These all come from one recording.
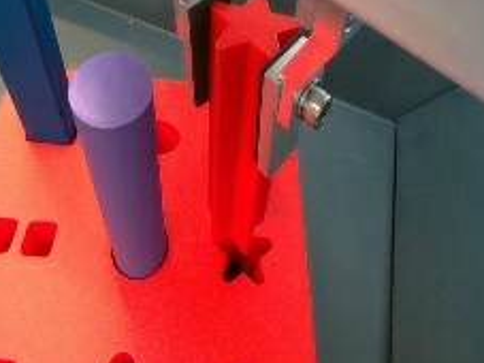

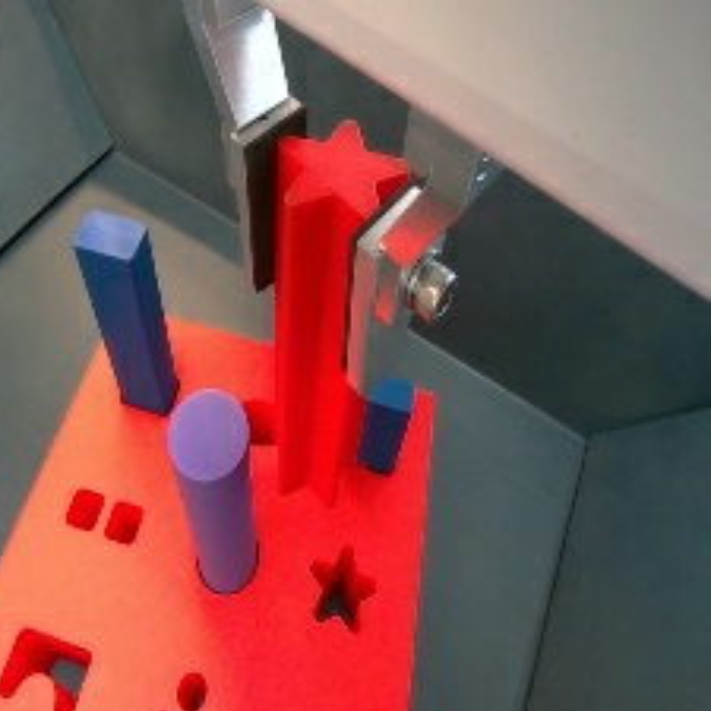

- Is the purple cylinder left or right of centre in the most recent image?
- left
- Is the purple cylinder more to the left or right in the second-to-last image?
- left
